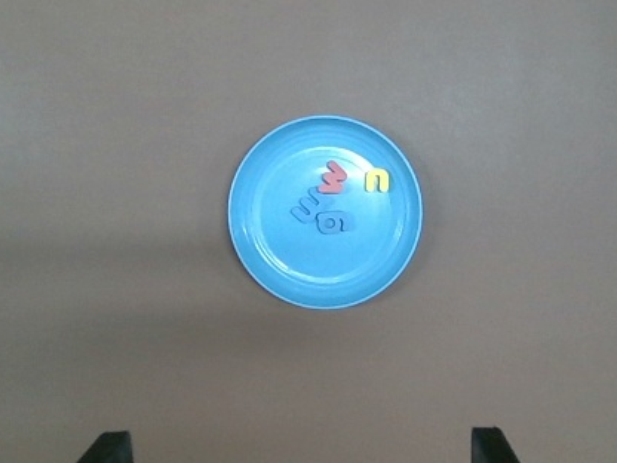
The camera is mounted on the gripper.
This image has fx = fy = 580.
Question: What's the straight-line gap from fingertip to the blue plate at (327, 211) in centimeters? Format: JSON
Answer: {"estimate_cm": 44.6}

